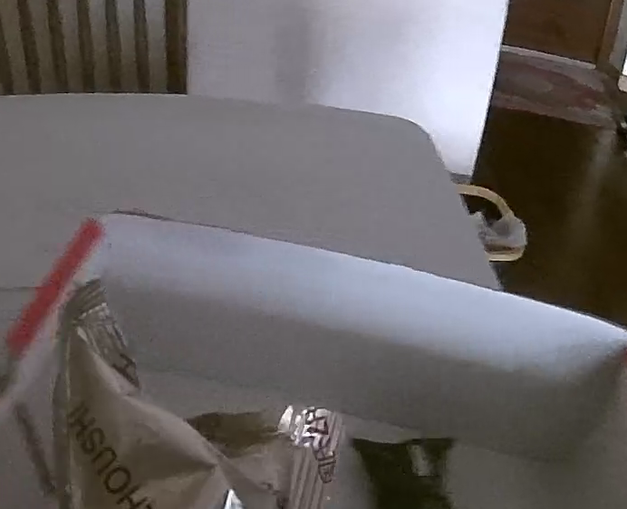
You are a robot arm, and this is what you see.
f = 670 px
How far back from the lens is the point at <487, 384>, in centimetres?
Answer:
34.3 cm.
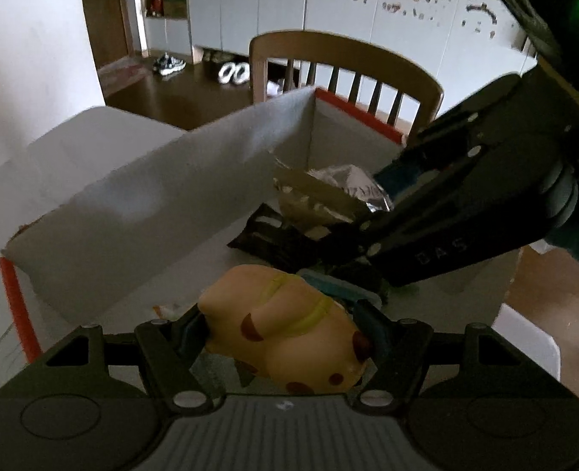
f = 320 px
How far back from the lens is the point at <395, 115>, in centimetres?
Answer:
65.5 cm.
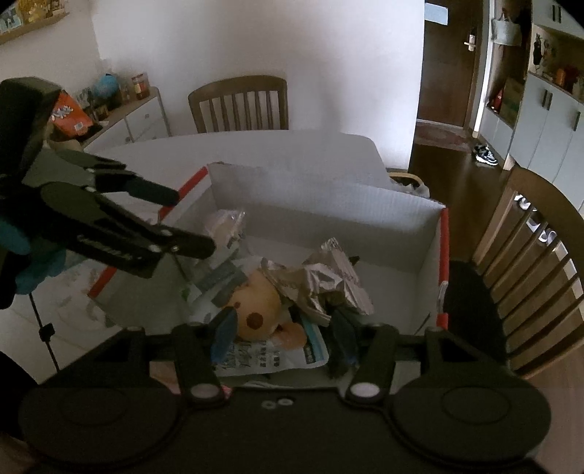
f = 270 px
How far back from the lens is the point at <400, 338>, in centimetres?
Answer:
9.2 cm.
